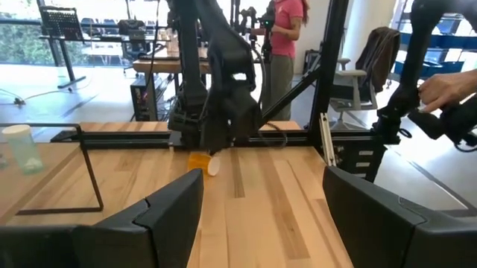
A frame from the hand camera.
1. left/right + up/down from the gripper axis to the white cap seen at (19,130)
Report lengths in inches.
left by 11.1, then down by 1.5
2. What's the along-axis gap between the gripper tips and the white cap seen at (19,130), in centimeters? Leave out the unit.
17.9
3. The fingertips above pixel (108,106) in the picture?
no
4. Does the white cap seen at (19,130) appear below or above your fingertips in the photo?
above
